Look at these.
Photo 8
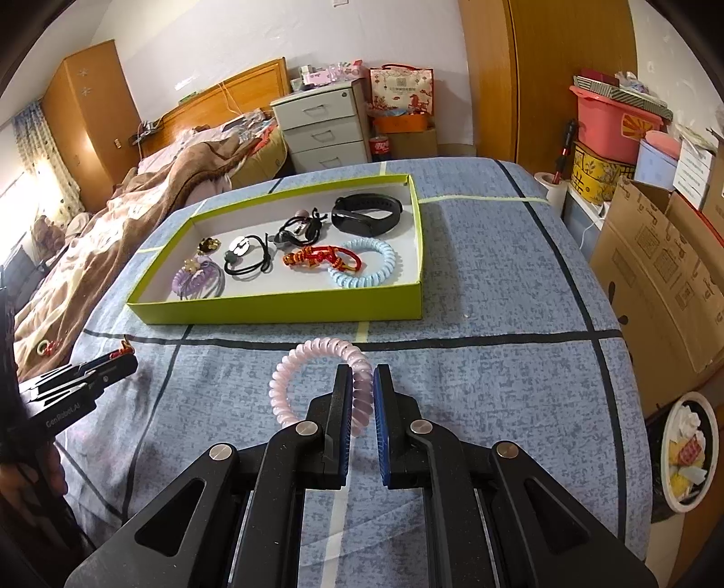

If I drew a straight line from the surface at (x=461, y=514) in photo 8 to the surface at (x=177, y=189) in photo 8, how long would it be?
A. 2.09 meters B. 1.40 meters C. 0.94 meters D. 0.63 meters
C
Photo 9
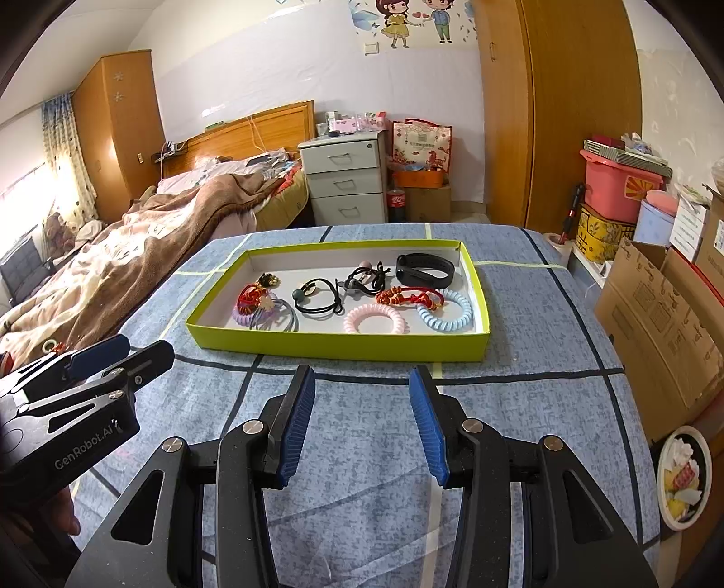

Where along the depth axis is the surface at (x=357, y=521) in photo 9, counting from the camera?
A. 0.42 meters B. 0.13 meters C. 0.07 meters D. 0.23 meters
B
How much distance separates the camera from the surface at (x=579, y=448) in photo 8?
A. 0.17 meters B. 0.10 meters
B
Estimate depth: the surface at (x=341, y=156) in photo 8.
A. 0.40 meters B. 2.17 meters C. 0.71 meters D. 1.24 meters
D
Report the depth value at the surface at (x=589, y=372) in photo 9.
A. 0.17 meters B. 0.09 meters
A
